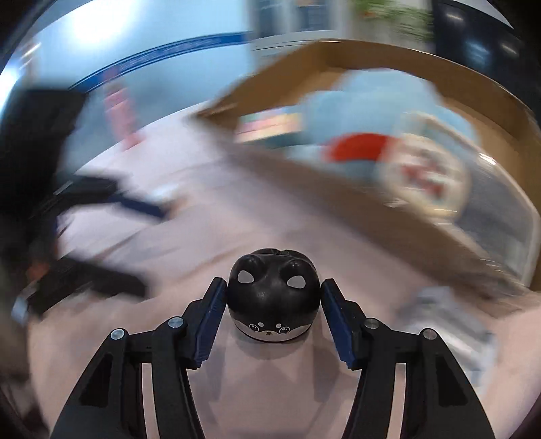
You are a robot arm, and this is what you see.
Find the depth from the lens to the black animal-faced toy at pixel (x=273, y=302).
0.098 meters
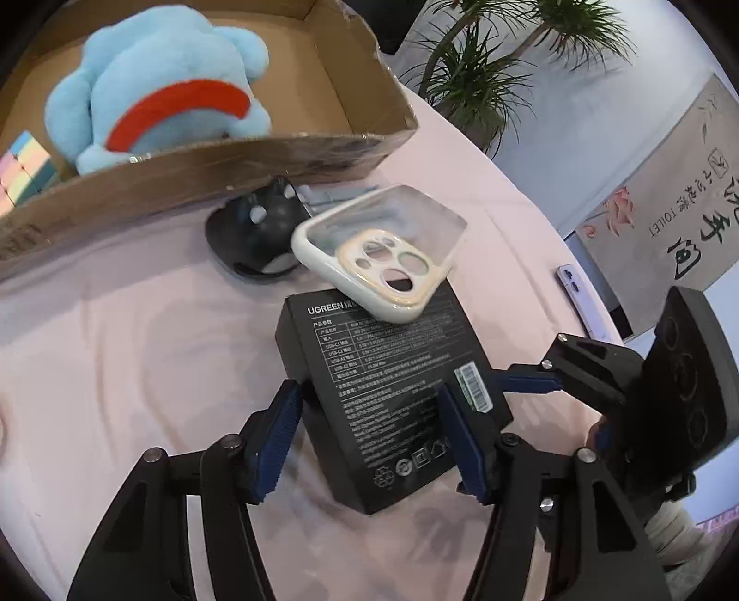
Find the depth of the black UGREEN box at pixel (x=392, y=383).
0.122 meters
